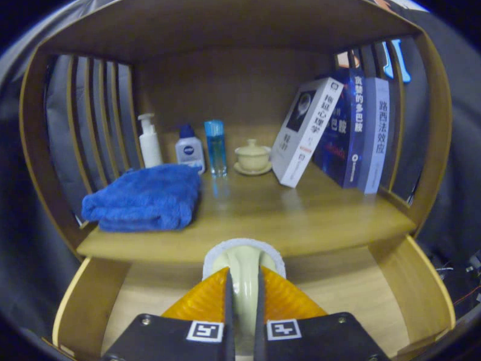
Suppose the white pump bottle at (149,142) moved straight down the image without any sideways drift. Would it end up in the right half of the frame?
no
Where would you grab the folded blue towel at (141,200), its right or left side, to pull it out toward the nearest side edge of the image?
left
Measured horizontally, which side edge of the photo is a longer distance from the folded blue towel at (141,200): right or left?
right
